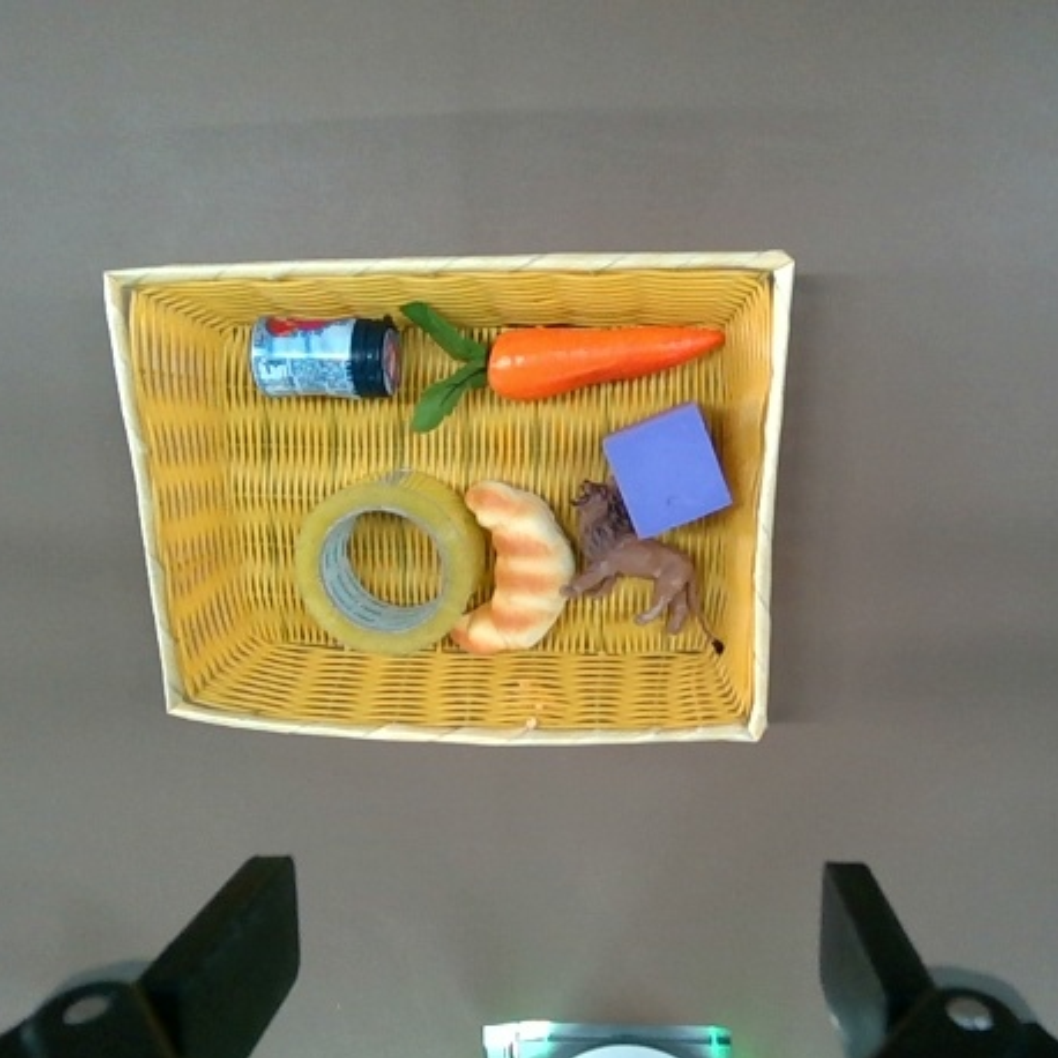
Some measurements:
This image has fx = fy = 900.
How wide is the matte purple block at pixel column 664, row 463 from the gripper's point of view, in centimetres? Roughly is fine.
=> About 6 centimetres
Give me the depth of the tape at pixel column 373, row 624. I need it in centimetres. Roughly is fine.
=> About 58 centimetres
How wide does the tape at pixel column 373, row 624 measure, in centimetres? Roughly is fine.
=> About 12 centimetres
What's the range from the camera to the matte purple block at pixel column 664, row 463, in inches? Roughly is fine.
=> About 20 inches
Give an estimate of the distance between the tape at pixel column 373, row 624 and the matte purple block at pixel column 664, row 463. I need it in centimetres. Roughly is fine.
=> About 22 centimetres
